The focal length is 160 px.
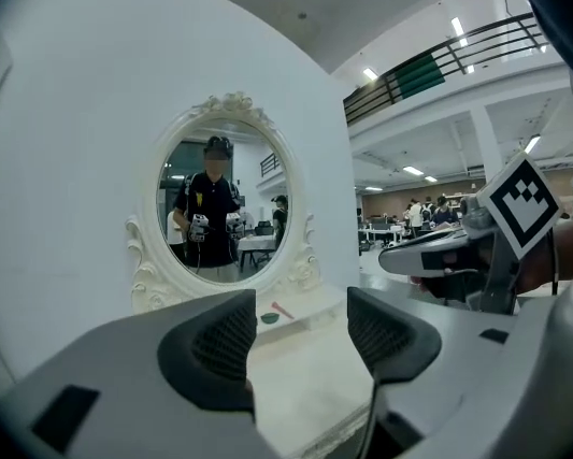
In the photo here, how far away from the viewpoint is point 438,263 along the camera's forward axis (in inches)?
4.81

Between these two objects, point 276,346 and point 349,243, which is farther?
point 349,243

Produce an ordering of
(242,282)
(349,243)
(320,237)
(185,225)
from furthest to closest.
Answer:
(349,243), (320,237), (242,282), (185,225)

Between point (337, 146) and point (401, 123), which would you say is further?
point (401, 123)

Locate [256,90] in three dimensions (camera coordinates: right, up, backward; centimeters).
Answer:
(-13.6, 56.1, -52.4)

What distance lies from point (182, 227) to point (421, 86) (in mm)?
3677

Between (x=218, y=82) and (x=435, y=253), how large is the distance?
2.519 ft

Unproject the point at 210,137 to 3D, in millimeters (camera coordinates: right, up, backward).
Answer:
(-265, 305, -474)

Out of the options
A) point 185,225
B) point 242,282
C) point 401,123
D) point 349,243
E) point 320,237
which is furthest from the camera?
point 401,123

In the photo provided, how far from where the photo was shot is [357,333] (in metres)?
0.081

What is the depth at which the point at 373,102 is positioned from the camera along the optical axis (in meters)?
2.487

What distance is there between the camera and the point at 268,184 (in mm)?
615

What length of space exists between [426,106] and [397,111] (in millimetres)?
505

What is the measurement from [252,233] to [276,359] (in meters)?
0.417

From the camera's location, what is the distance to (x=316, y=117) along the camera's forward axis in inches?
27.98

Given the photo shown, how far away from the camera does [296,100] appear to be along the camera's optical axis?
635mm

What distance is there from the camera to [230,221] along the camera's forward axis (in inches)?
21.74

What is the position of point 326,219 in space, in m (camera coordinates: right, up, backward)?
(0.188, 0.044, -0.753)

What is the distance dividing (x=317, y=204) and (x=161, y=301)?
67.6 cm

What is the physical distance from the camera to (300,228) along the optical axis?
63.7 cm

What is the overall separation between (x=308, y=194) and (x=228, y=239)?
368 millimetres

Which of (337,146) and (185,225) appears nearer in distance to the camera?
(185,225)

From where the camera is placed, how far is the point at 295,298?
0.621 m
